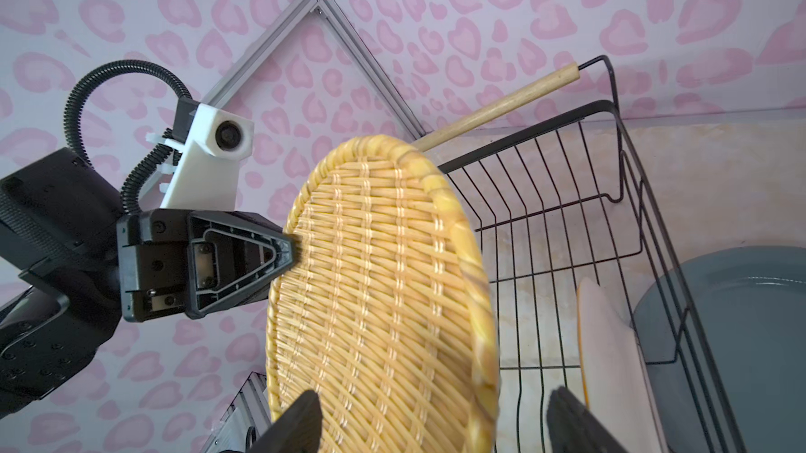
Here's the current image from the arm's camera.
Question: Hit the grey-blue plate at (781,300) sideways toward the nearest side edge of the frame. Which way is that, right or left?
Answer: right

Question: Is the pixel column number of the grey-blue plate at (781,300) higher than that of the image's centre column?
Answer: yes

